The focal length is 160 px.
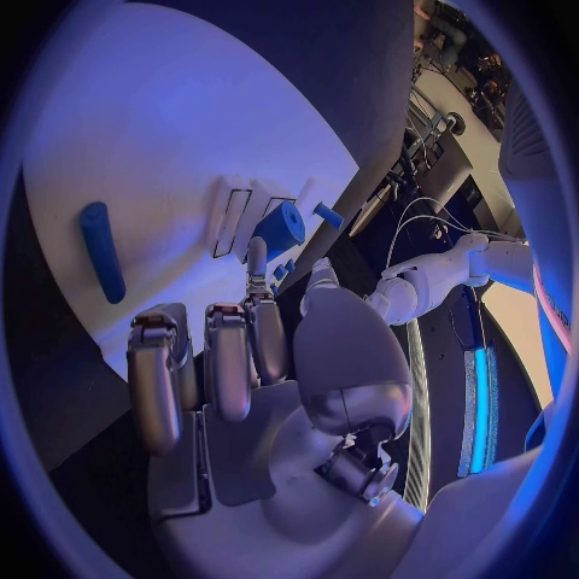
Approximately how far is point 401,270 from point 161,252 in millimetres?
428

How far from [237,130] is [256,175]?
0.04m

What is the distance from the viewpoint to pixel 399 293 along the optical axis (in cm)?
28.9

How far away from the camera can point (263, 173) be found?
0.390 feet

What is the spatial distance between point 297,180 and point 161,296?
16.4 cm

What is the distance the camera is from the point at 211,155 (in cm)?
7.8

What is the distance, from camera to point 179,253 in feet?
0.36

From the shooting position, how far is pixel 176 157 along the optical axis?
6.3 centimetres

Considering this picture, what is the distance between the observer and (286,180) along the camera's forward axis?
0.15 meters

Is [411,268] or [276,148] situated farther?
[411,268]

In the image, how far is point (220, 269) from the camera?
0.564 ft

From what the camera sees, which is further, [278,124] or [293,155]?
[293,155]

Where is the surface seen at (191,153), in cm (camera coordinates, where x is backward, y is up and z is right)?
(-6.7, 5.8, -5.0)

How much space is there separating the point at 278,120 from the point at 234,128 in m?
0.03

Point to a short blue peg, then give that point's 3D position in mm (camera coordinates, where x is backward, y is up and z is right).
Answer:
[327,216], at (-227, 85, 63)

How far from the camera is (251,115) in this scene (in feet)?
0.25

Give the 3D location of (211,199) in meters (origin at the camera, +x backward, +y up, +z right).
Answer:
(-0.101, 0.050, -0.051)

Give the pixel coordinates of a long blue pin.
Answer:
[101, 250]
